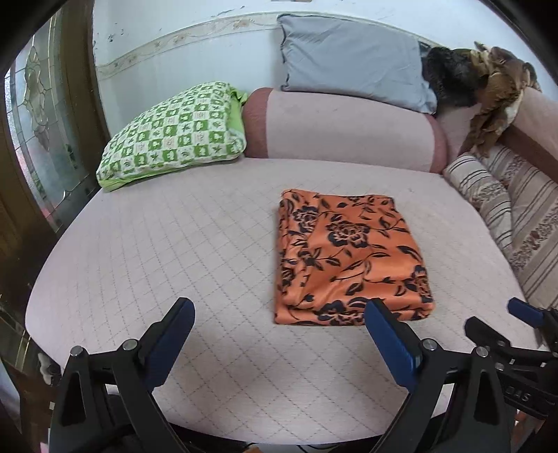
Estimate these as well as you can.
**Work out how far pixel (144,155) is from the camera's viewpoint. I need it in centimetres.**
48.7 centimetres

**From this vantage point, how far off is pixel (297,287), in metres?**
0.258 metres

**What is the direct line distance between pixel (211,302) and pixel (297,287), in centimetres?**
12.4 centimetres

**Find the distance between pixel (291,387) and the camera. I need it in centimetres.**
19.9 centimetres

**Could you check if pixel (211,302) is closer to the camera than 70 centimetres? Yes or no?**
Yes

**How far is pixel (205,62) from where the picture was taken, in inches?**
26.2 inches

